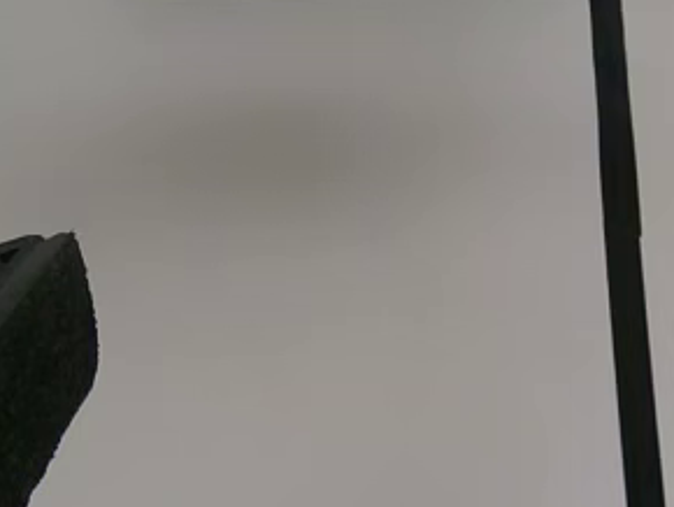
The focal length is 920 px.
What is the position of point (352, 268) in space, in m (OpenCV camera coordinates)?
(0.009, 0.007, 0.463)

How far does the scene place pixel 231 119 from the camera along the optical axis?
50.0 centimetres

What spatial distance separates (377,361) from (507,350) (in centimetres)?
6.3

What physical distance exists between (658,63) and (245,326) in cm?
26.7

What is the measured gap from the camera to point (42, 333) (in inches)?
4.23

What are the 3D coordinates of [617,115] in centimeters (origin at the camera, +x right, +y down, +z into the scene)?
(15.3, -7.6, 48.2)

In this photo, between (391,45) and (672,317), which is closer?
(672,317)

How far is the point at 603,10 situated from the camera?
508 millimetres

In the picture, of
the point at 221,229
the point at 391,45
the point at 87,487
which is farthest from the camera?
the point at 391,45

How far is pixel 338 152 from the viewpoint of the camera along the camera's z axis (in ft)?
1.600

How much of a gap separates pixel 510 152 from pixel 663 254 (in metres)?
0.096

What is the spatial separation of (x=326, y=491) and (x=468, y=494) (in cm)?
6.4

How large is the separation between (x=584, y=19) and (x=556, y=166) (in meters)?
0.097

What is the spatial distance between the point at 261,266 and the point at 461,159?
4.63 inches

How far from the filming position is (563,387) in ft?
1.414

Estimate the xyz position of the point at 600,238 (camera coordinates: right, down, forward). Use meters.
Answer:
(0.135, -0.008, 0.457)

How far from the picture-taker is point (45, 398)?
0.108 m

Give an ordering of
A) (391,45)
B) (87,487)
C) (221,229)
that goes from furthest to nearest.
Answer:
(391,45) → (221,229) → (87,487)

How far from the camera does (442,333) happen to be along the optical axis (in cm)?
44.6

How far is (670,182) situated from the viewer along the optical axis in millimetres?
465

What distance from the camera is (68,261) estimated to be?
115mm

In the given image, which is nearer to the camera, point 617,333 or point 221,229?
point 617,333
